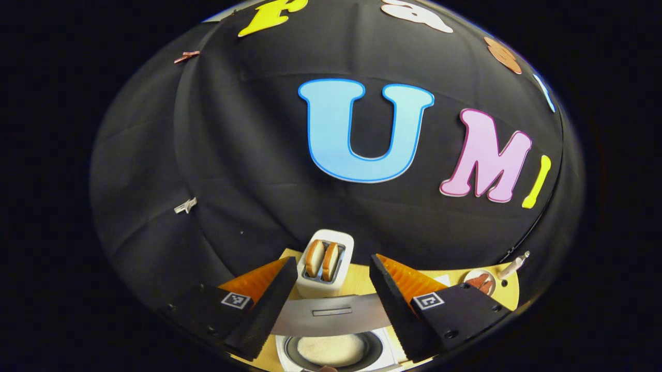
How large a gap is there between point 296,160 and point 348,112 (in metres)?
0.215

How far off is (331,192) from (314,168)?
98 mm

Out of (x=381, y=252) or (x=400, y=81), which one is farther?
(x=381, y=252)

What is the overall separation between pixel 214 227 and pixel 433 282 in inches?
30.77

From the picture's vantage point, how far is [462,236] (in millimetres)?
480

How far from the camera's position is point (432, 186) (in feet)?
1.398

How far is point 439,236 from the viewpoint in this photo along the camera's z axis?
500 mm

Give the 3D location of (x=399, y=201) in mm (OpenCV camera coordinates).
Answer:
(206, 43, 473)

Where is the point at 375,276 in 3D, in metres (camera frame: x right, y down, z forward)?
(0.041, 0.092, 0.131)

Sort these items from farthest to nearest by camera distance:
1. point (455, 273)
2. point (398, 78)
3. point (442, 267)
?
point (442, 267)
point (455, 273)
point (398, 78)

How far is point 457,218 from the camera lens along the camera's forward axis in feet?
1.486

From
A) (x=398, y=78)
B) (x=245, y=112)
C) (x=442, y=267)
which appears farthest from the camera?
(x=442, y=267)

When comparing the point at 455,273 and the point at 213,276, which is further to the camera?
the point at 213,276

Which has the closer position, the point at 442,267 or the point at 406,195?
the point at 406,195

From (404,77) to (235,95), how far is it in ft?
1.610

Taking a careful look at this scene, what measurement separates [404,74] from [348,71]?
147 mm

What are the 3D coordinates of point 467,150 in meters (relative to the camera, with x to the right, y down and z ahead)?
(0.395, -0.130, 0.346)

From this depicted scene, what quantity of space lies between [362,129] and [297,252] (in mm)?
537

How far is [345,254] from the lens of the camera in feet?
1.362

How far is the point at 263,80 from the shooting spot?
0.356 meters

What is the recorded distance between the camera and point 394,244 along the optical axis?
555mm

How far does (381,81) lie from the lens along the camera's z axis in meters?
0.320

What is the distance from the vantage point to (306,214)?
557mm
